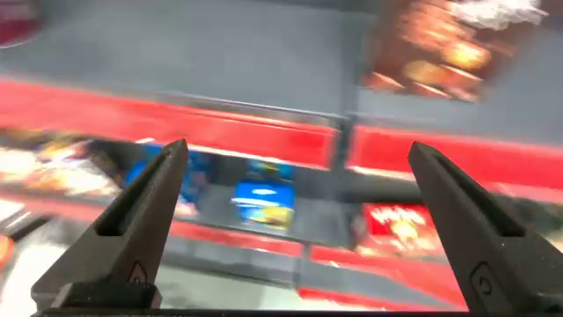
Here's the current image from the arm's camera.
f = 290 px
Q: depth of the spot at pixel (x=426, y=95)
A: The depth is 22.8 cm.
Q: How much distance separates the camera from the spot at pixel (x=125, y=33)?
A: I'd say 27.7 cm.
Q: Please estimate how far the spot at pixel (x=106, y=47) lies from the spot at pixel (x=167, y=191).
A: It's about 23.8 cm.
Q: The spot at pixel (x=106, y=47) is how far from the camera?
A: It's roughly 26.9 cm from the lens.
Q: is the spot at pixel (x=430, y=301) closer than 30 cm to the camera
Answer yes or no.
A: no
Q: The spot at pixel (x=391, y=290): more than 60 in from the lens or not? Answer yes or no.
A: no
